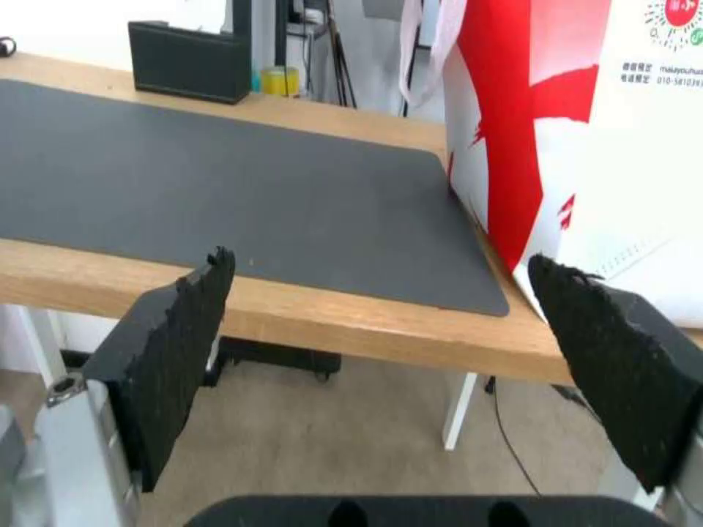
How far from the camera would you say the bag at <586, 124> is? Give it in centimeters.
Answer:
25.4
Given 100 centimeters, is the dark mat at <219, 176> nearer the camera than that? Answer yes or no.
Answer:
Yes
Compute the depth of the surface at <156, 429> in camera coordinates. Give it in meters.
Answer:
0.082
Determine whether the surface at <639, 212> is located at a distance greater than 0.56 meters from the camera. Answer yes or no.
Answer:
No
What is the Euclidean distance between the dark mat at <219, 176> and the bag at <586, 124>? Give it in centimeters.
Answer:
40.1
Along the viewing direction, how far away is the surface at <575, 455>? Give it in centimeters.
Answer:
137.3
